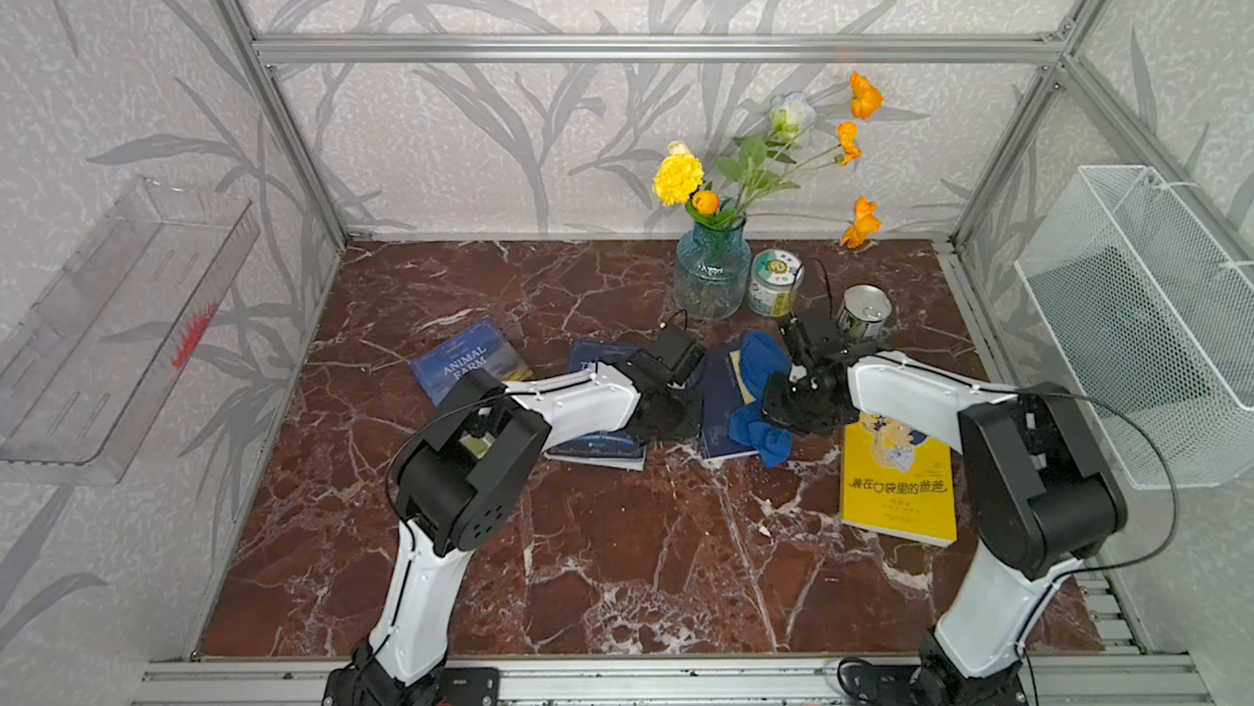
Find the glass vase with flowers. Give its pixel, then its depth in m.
(713, 264), 1.042 m
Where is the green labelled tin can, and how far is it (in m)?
(777, 271), 1.068 m
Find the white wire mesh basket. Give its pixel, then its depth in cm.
(1220, 396), 60.1 cm
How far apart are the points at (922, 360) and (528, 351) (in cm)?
64.7
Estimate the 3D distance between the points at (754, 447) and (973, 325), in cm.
49.5
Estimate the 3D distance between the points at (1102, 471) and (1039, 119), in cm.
73.2
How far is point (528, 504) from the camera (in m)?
0.909
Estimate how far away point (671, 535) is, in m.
0.883
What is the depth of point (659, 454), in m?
0.954
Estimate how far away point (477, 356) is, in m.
1.049
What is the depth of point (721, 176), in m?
1.004
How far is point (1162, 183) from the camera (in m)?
0.777
